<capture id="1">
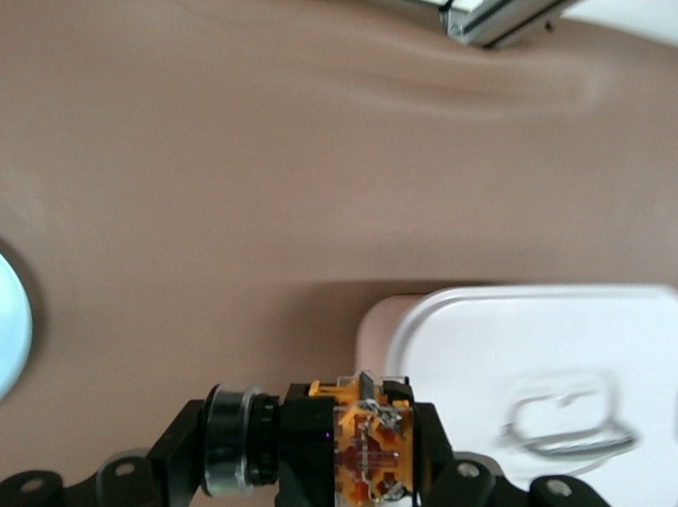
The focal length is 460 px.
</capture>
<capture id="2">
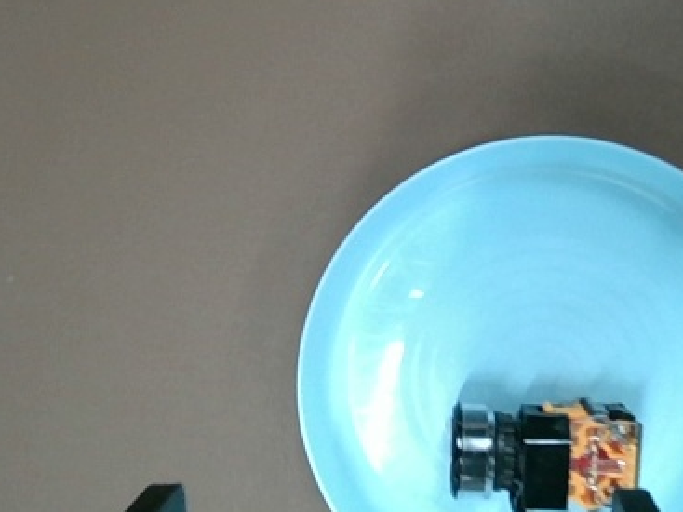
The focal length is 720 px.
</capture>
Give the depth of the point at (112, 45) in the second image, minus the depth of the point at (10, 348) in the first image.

-9.2 cm.

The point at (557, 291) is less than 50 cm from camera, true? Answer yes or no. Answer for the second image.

Yes.

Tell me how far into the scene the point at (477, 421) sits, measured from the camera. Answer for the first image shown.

36.8 cm.

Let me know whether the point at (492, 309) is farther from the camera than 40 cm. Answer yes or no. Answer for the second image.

No.

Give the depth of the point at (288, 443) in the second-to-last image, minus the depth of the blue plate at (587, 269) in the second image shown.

-13.1 cm.

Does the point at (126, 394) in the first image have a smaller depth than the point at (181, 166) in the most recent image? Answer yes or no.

No.

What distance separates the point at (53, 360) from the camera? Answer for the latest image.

31.2 cm.

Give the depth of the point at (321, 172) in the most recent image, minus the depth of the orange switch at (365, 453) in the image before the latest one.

15.5 cm.

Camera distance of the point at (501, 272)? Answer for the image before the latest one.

54.7 cm.

